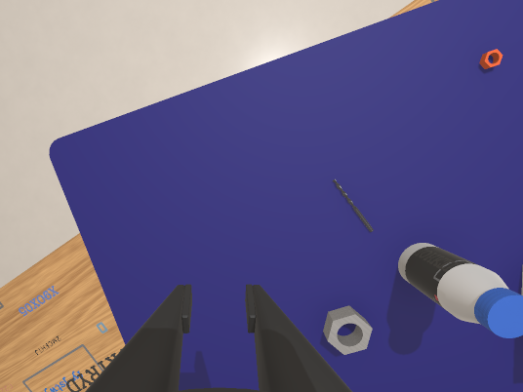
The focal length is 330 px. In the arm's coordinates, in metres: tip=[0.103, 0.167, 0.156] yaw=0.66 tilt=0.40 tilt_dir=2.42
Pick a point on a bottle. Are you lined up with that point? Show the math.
Bottle: pixel (466, 289)
Going straight down, the gripper lands at: (236, 208)
Gap right in the image ≈ 0.166 m
Gap up in the image ≈ -0.045 m
Image right, in the arm's axes = (cos(yaw), sin(yaw)) = (cos(0.66), sin(0.66)) = (0.790, 0.613)
Image up, in the arm's axes = (-sin(yaw), cos(yaw)) = (-0.613, 0.790)
Move = gap right × image right + gap up × image up = 0.166 × (0.790, 0.613) + (-0.045) × (-0.613, 0.790) = (0.159, 0.066) m
Target = tip + move = (0.103, 0.167) + (0.159, 0.066) = (0.262, 0.233) m
Distance to move = √(0.159² + 0.066²) = 0.172 m
Lined up (within 0.02 m)? 0.172 ≥ 0.02, so no
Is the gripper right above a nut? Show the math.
Nut: pixel (352, 338)
Going straight down, the gripper lands at: (236, 208)
Gap right in the image ≈ 0.118 m
Gap up in the image ≈ -0.132 m
Image right, in the arm's axes = (cos(yaw), sin(yaw)) = (cos(0.66), sin(0.66)) = (0.790, 0.613)
Image up, in the arm's axes = (-sin(yaw), cos(yaw)) = (-0.613, 0.790)
Move = gap right × image right + gap up × image up = 0.118 × (0.790, 0.613) + (-0.132) × (-0.613, 0.790) = (0.174, -0.032) m
Target = tip + move = (0.103, 0.167) + (0.174, -0.032) = (0.277, 0.135) m
Distance to move = √(0.174² + (-0.032)²) = 0.177 m
Lined up (within 0.02 m)? 0.177 ≥ 0.02, so no
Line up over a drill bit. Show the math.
Drill bit: pixel (354, 208)
Going straight down, the gripper lands at: (236, 208)
Gap right in the image ≈ 0.112 m
Gap up in the image ≈ 0.001 m
Image right, in the arm's axes = (cos(yaw), sin(yaw)) = (cos(0.66), sin(0.66)) = (0.790, 0.613)
Image up, in the arm's axes = (-sin(yaw), cos(yaw)) = (-0.613, 0.790)
Move = gap right × image right + gap up × image up = 0.112 × (0.790, 0.613) + 0.001 × (-0.613, 0.790) = (0.088, 0.069) m
Target = tip + move = (0.103, 0.167) + (0.088, 0.069) = (0.191, 0.236) m
Distance to move = √(0.088² + 0.069²) = 0.112 m
Lined up to begin with (within 0.02 m)? 0.112 ≥ 0.02, so no
